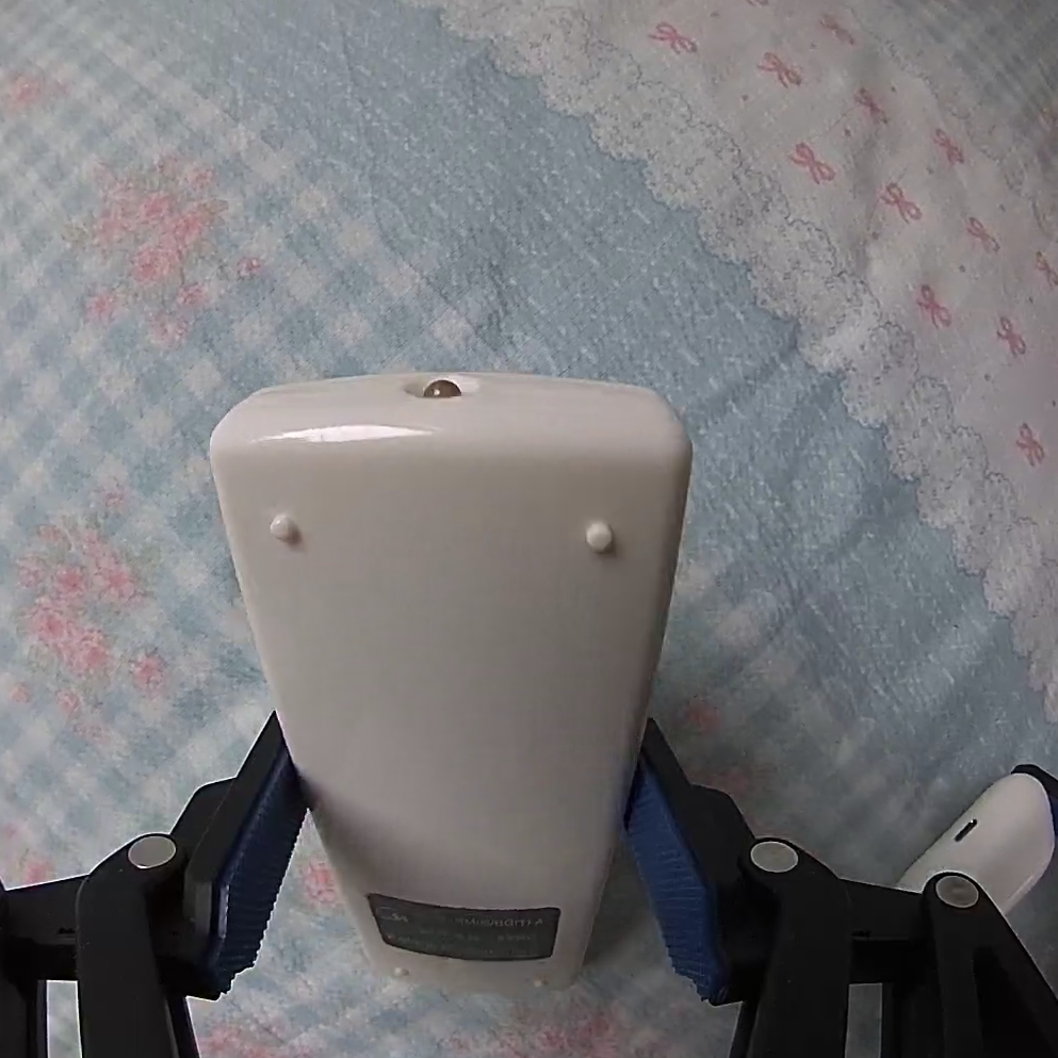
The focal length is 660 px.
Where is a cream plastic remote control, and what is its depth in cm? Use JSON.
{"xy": [456, 552], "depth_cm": 7.5}
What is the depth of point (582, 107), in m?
0.157
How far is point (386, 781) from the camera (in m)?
0.096
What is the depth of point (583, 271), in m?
0.161
